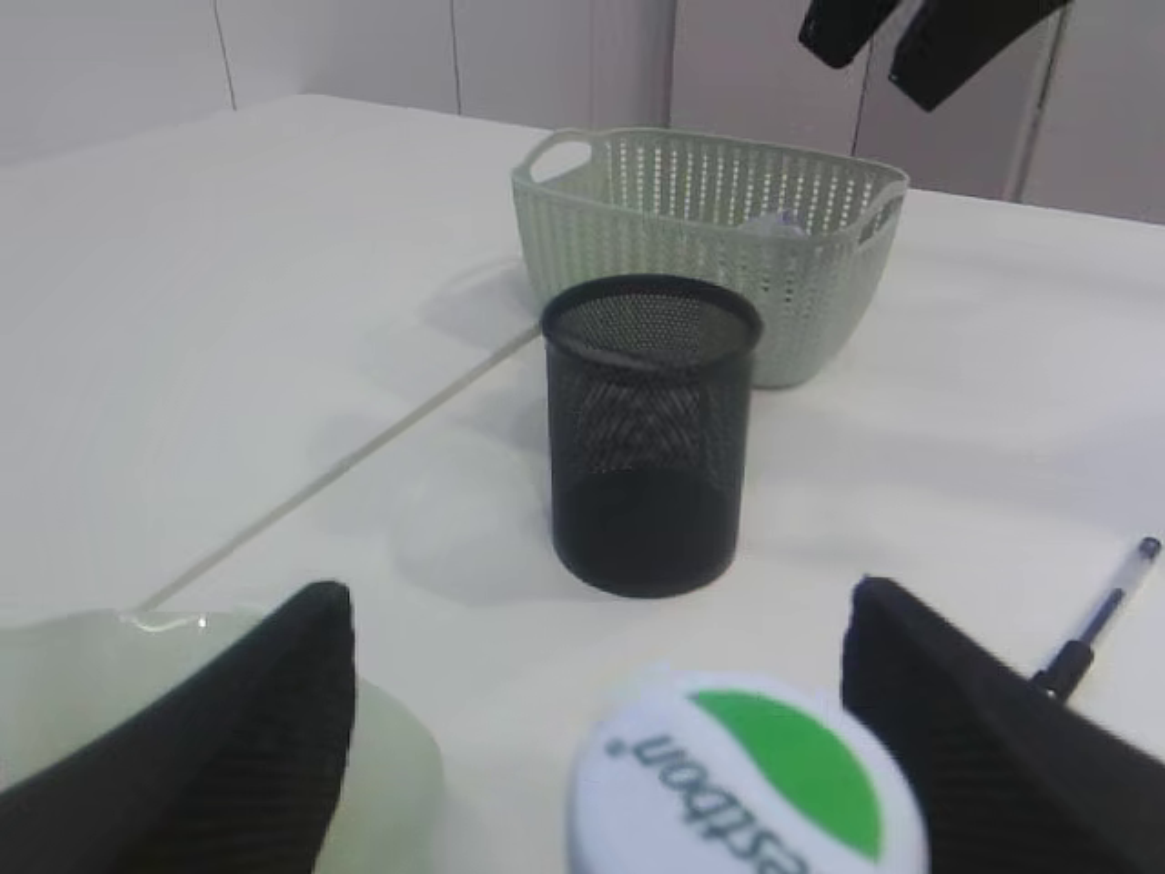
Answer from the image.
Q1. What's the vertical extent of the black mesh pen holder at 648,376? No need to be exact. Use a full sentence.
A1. As it sits, the black mesh pen holder at 648,376 is 4 inches tall.

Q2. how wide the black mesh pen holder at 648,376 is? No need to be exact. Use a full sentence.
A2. The physical width of the black mesh pen holder at 648,376 comes out to 3 inches.

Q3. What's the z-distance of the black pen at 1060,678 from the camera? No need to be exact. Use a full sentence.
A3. The black pen at 1060,678 lies at roughly 12 inches from the camera.

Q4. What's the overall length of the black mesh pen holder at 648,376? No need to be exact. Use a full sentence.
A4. From one end to the other, the black mesh pen holder at 648,376 is roughly 5 inches.

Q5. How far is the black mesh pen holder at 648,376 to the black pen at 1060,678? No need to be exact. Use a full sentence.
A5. distance from the black mesh pen holder at 648,376 to the black pen at 1060,678 is roughly 7 inches

